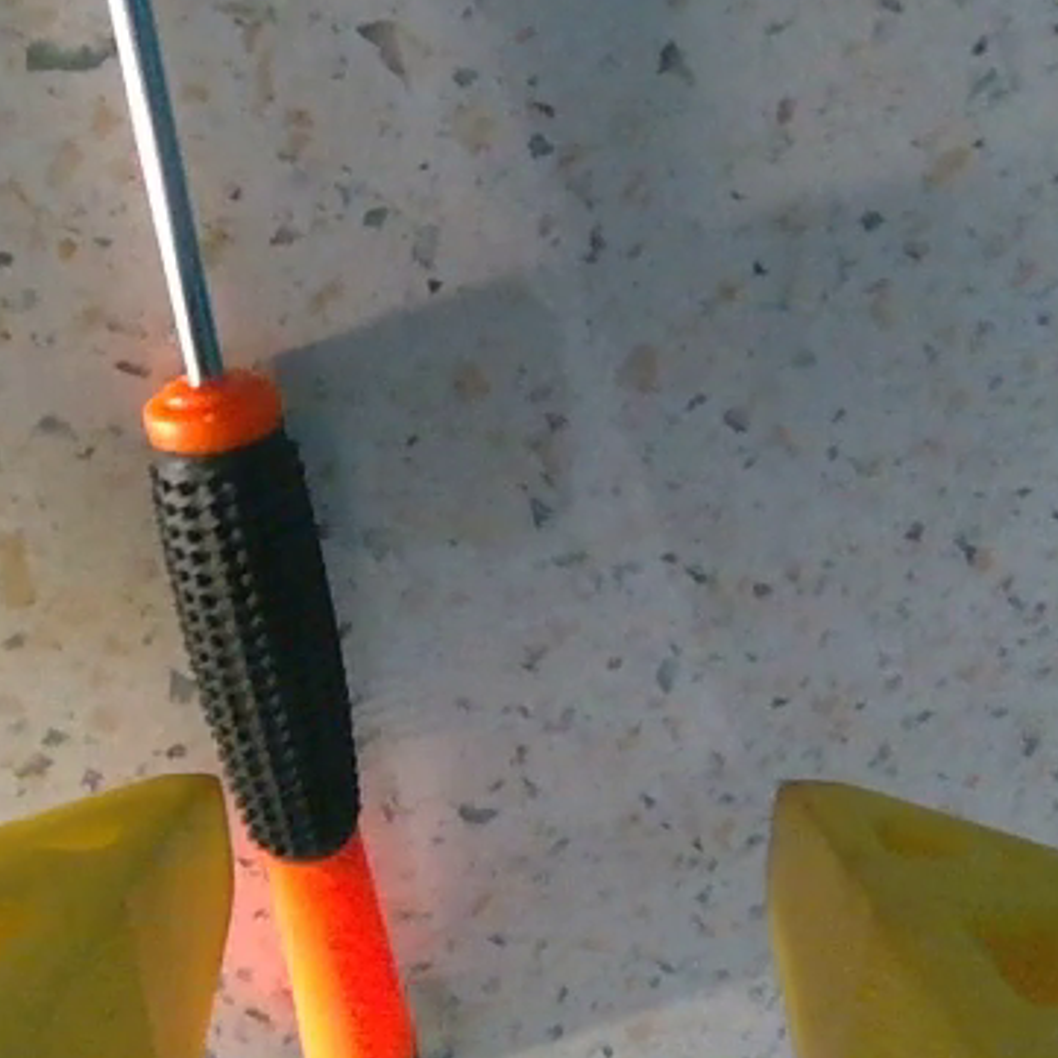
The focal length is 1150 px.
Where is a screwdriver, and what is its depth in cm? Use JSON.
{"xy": [235, 523], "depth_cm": 9.4}
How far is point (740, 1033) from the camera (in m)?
0.150
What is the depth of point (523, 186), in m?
0.101
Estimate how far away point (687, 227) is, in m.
0.107
